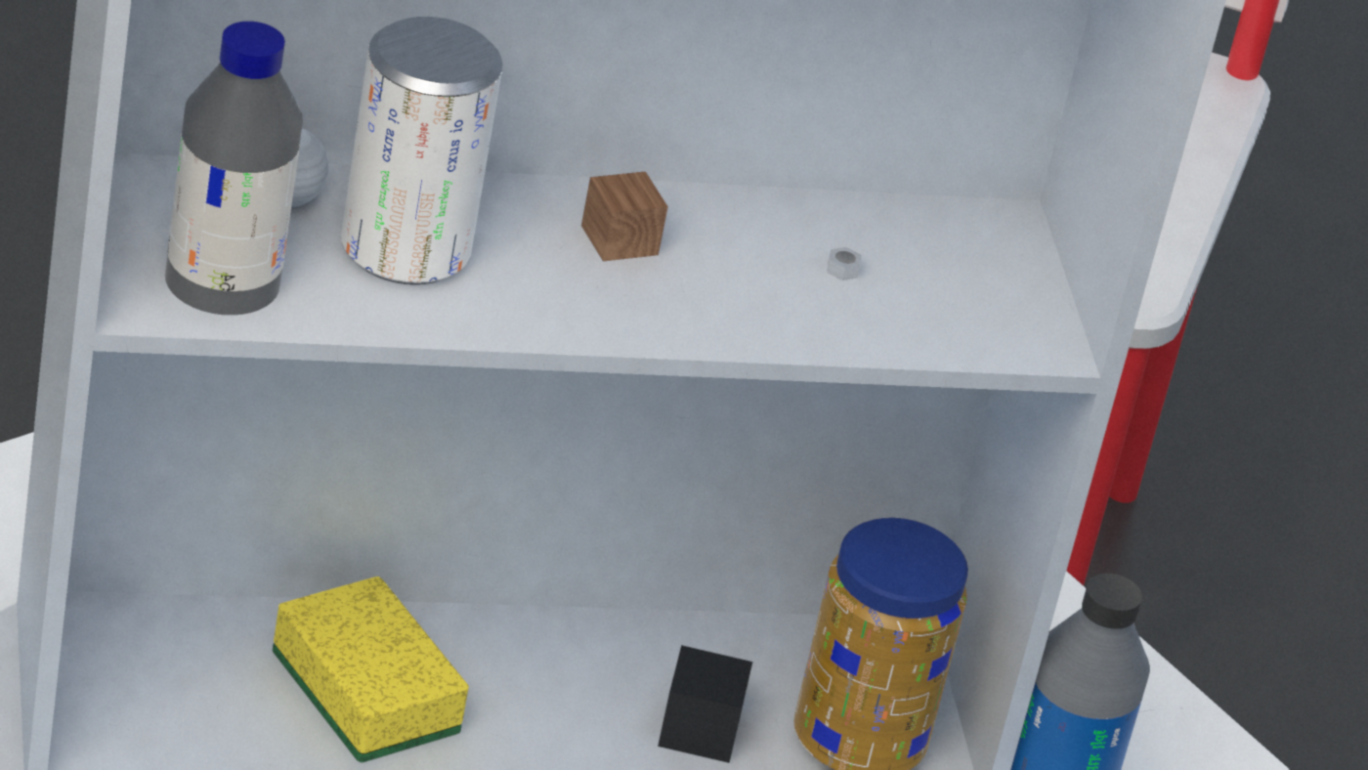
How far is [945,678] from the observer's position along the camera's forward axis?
2.48 m

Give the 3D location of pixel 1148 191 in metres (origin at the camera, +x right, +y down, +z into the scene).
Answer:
(0.229, -0.095, 2.264)

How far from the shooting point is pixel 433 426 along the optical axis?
2.48 m

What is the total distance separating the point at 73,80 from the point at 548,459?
375 mm

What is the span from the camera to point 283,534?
8.257ft

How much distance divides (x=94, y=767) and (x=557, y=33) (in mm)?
458

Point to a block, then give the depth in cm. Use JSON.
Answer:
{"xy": [624, 216], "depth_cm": 232.4}

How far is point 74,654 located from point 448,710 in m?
0.21

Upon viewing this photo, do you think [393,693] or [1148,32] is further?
[393,693]

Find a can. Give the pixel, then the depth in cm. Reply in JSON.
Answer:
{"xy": [420, 149], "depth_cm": 224.0}

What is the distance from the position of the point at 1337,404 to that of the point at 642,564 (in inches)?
72.57

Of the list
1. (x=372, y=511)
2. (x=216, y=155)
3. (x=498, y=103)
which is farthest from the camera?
(x=372, y=511)

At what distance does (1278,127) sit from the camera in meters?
4.66

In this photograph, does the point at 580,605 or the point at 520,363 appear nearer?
the point at 520,363

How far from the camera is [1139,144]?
2.28 metres

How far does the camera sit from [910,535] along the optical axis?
2.47 m

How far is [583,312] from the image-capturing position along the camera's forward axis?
2.30m

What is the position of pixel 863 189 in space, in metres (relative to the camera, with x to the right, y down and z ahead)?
(0.095, -0.103, 2.425)

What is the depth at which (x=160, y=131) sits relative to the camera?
233.8 centimetres
